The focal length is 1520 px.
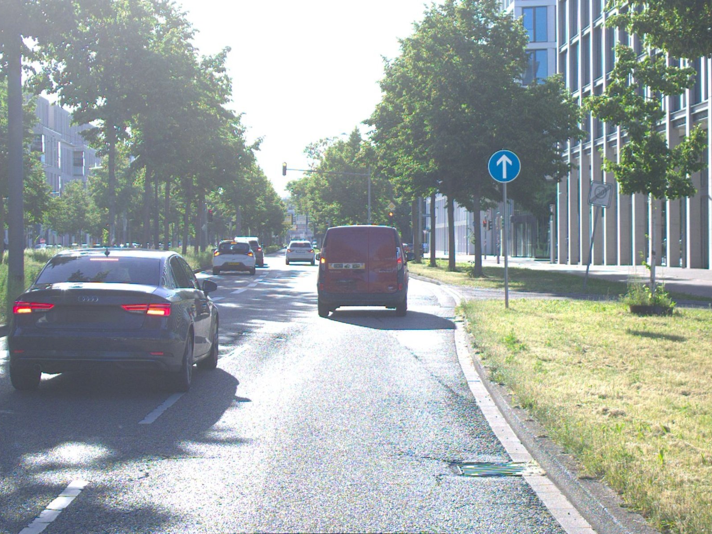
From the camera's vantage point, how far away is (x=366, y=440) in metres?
11.6

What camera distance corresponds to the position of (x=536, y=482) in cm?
998

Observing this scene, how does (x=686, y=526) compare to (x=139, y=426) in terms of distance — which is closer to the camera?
(x=686, y=526)

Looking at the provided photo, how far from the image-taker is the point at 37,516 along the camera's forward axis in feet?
27.2

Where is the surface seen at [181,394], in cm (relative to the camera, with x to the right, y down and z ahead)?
(-163, 118, 1422)

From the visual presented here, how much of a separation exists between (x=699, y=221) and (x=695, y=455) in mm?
60323

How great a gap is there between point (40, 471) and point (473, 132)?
149ft

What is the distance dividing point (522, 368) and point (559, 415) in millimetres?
4040

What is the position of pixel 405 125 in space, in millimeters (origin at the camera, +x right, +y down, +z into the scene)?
(2143, -6148, 66571)

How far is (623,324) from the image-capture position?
23.2m

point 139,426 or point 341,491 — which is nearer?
point 341,491

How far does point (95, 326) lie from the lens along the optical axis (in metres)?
13.6

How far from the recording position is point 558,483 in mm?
9894

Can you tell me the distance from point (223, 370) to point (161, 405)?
3485 mm

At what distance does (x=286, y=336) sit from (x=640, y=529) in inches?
622

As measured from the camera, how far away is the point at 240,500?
29.2ft

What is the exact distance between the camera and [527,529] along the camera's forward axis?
8.17 m

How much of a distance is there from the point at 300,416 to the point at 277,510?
4513 millimetres

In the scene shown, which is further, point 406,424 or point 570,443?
point 406,424

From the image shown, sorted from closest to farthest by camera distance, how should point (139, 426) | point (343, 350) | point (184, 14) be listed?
point (139, 426), point (343, 350), point (184, 14)

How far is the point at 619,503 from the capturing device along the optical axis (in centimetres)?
820

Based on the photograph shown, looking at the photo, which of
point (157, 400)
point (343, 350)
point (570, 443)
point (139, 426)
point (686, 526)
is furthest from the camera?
point (343, 350)

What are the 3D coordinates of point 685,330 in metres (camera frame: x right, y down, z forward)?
(4.77, 0.91, 22.16)
